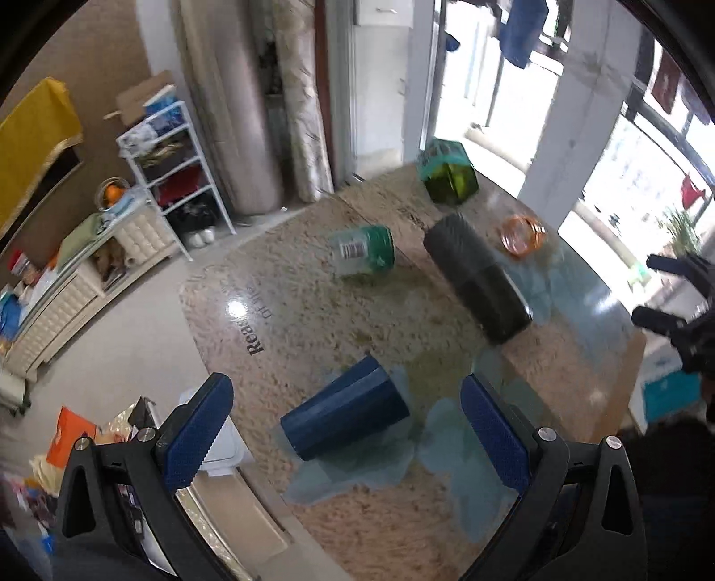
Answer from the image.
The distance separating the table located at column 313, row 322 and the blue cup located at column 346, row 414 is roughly 147 millimeters.
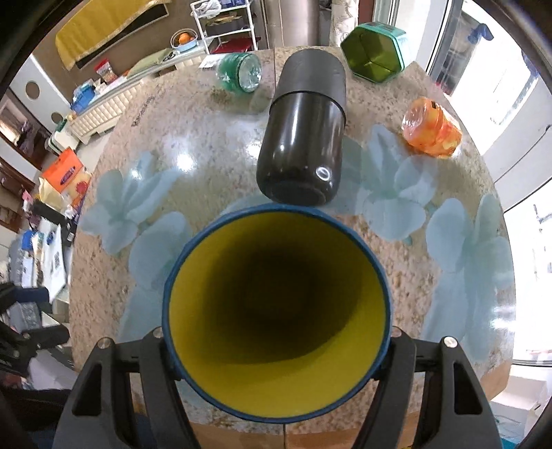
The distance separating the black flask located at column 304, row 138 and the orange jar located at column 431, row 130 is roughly 147 millimeters.
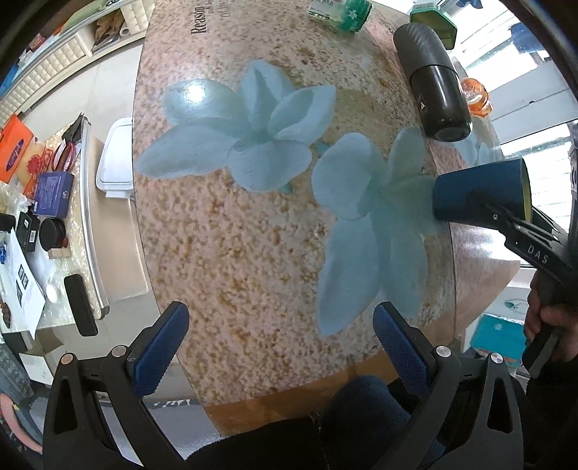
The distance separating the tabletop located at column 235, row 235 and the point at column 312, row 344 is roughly 118 millimeters.
